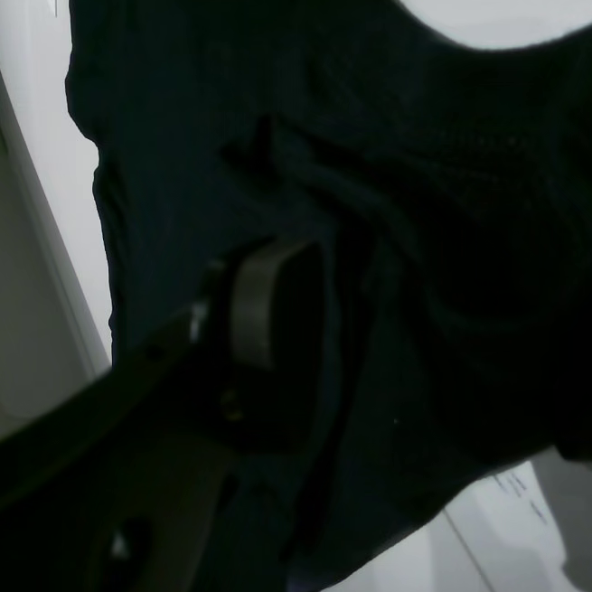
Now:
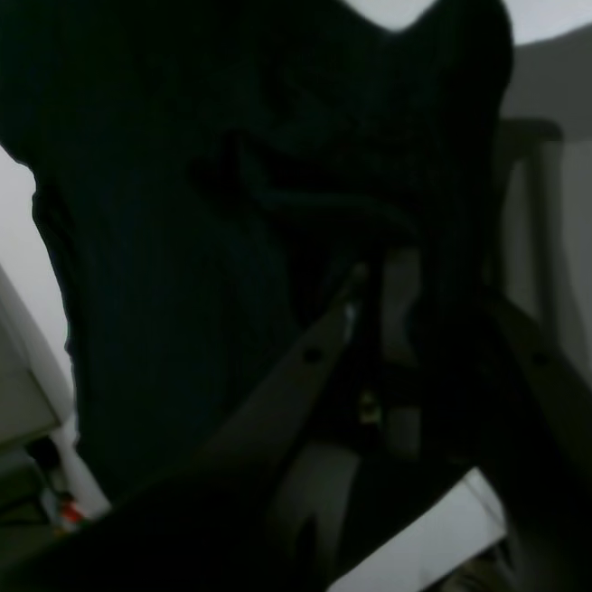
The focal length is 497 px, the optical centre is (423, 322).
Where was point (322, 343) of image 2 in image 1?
on the gripper
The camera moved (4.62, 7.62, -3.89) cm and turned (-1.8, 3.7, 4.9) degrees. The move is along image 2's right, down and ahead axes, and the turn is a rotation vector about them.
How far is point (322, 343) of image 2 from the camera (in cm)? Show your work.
In image 1: it moves with the camera, so can't triangulate
Estimated depth ≈ 8.7 cm
